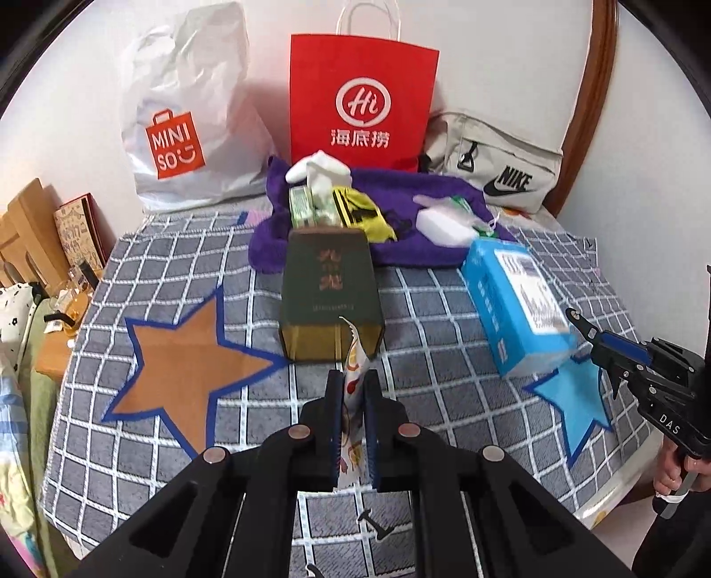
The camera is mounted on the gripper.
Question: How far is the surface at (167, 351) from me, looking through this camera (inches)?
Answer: 9 inches

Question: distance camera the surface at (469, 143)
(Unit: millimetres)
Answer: 406 millimetres

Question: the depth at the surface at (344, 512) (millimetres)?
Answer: 163 millimetres

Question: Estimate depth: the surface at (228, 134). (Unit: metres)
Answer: 0.28 metres

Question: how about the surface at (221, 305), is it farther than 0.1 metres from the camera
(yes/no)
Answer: yes

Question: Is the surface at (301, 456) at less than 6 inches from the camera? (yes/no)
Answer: yes

